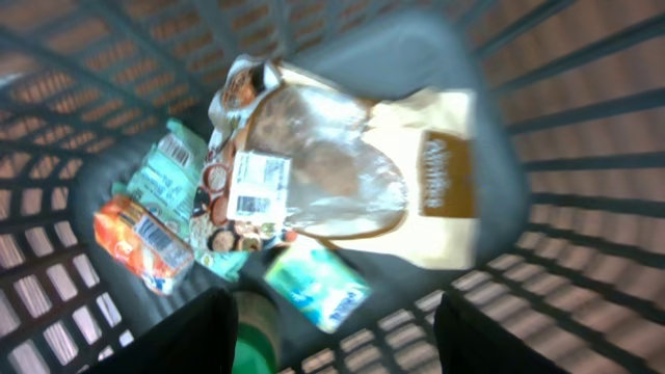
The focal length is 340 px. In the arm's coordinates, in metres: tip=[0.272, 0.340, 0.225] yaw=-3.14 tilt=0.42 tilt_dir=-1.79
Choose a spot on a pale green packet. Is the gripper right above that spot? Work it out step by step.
Pale green packet: pixel (310, 276)
Where the gripper would land: (311, 219)
Offset right in the picture ≈ 0.000 m
Offset up in the picture ≈ -0.049 m
Picture right, in the arm's axes = (cos(yaw), sin(yaw)) = (cos(-3.14), sin(-3.14)) = (-1.000, -0.002)
Picture up, in the arm's axes = (-sin(yaw), cos(yaw)) = (0.002, -1.000)
Move = offset right · picture right + offset up · picture up = 0.000 · (-1.000, -0.002) + (-0.049) · (0.002, -1.000) = (0.000, 0.049) m
New position = tip + move = (0.272, 0.340) + (0.000, 0.049) = (0.272, 0.389) m
Length of the move = √(0.000² + 0.049²) = 0.049 m
Lined up (within 0.02 m)? 0.049 ≥ 0.02, so no
